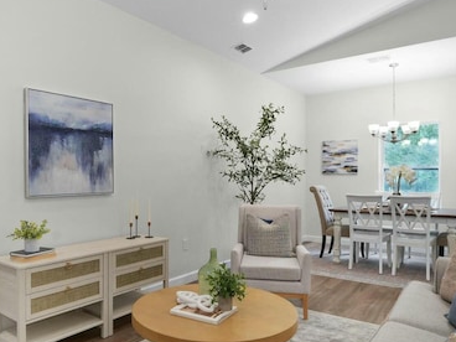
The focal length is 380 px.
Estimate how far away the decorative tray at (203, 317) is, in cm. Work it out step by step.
Edges: (170, 310), (235, 312)
Real span ≈ 35.2 cm
Span in the image = sqrt((235 - 170)^2 + (312 - 310)^2) = 65 px
Depth = focal length * real span / span in the image = 380 * 35.2 / 65 = 205.8 cm
